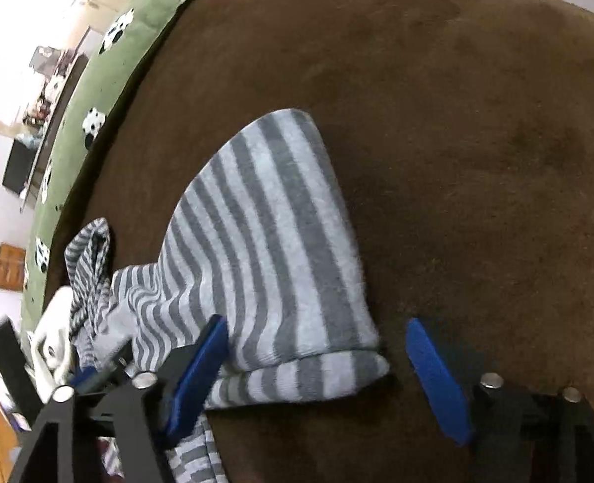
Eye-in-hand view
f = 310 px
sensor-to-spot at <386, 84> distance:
14 centimeters.
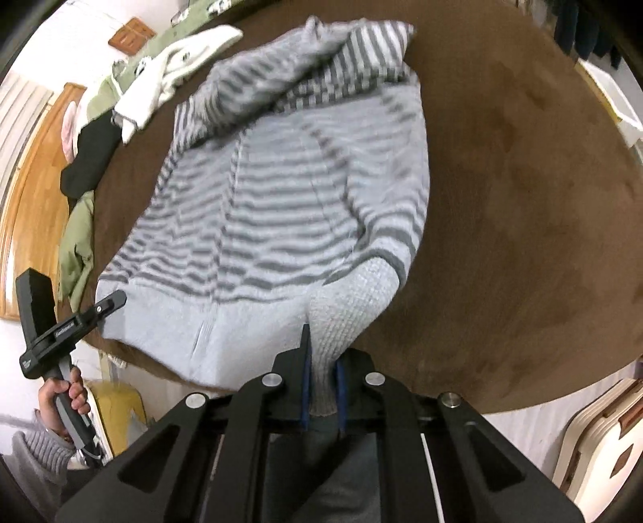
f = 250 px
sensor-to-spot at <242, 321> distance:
21 centimeters.
